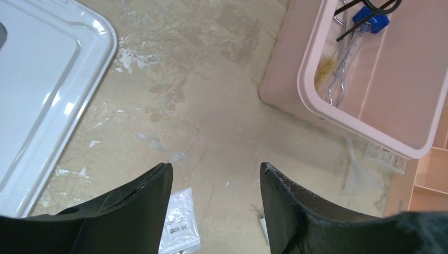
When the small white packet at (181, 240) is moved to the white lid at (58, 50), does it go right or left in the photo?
left
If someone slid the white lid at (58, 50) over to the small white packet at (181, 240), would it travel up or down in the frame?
down
